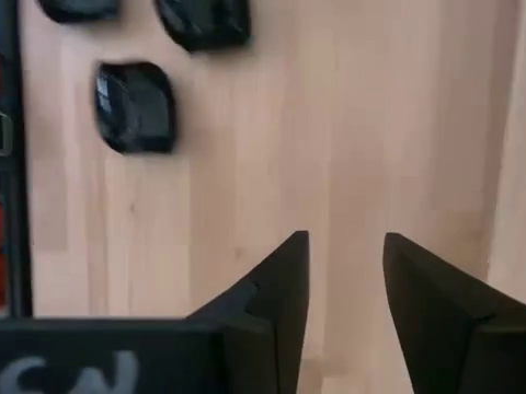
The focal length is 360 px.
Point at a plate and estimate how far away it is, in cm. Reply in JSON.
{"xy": [135, 105], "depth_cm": 33.1}
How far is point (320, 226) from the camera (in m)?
0.347
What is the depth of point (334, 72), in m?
0.334
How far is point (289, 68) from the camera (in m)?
0.339
